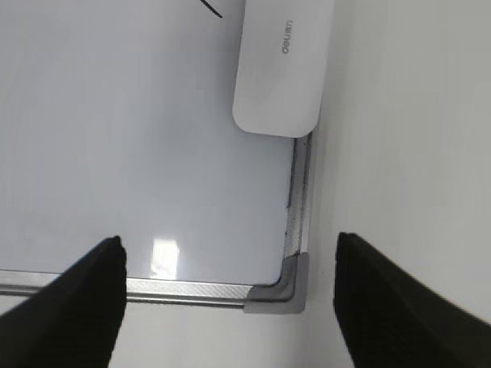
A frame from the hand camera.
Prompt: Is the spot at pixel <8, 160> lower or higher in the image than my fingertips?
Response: higher

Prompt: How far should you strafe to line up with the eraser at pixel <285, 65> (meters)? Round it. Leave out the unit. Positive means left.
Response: -0.04

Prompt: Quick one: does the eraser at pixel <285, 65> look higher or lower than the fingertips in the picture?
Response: higher

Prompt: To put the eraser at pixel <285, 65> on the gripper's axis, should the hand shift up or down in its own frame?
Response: up

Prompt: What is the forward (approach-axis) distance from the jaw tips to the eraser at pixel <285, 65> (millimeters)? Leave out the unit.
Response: 194

